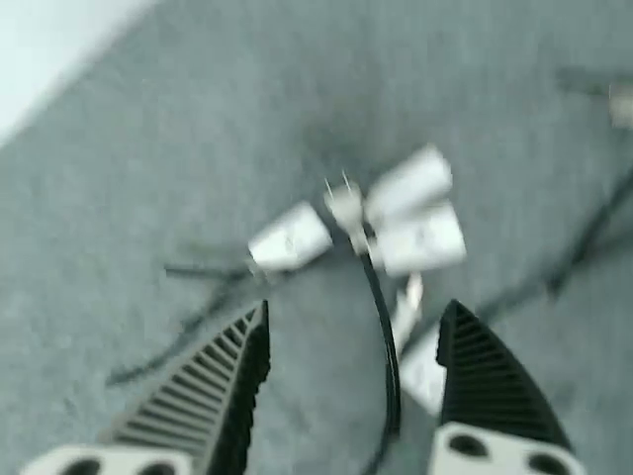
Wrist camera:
depth reading for the plug @ (x=343, y=203) = 295 mm
pixel (x=42, y=423) camera distance = 313 mm
pixel (x=311, y=62) distance from lens = 335 mm
camera range to pixel (x=283, y=77) = 335 mm
